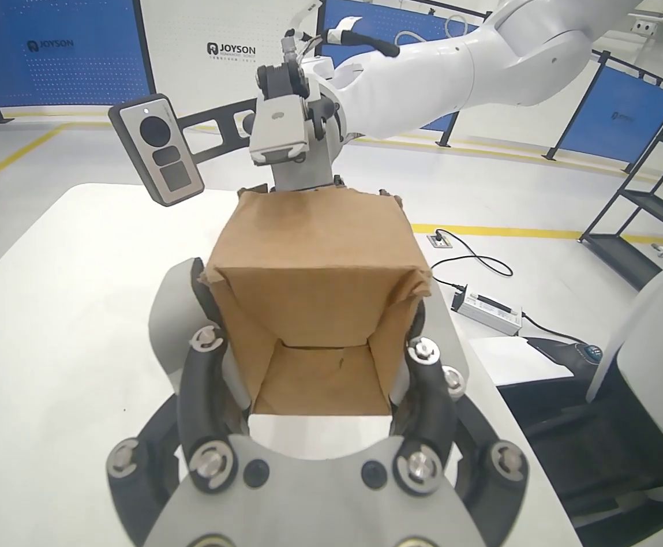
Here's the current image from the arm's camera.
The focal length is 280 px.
How far off is pixel (214, 201) from the carton at (313, 248)?
Answer: approximately 0.459 m
What's the range from the camera to the carton at (313, 248)?
Answer: approximately 0.093 m
distance pixel (203, 378) and pixel (576, 307)
Answer: approximately 1.841 m
For this image, determine the depth of pixel (83, 217).
Answer: approximately 0.395 m
Say which is nearer to the lens: pixel (243, 19) or pixel (203, 378).
Answer: pixel (203, 378)
Is it more than 0.62 m from the camera to pixel (576, 307)?
Answer: yes
depth of pixel (214, 201)
Answer: approximately 0.487 m
